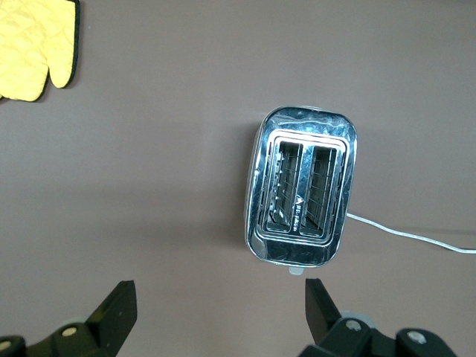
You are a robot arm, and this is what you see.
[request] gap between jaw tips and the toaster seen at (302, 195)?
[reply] That's about 11.8 in.
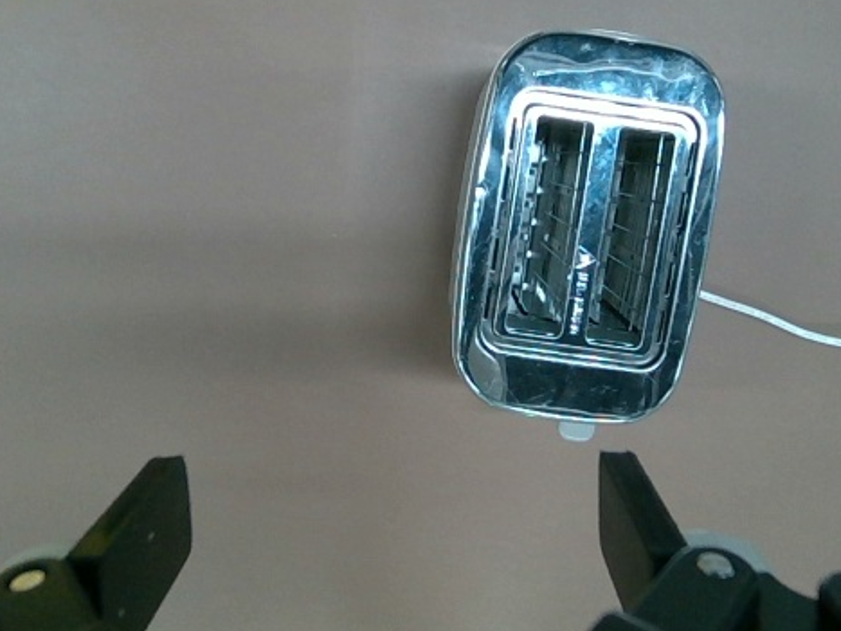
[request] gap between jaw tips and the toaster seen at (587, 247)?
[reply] That's about 11.7 in.
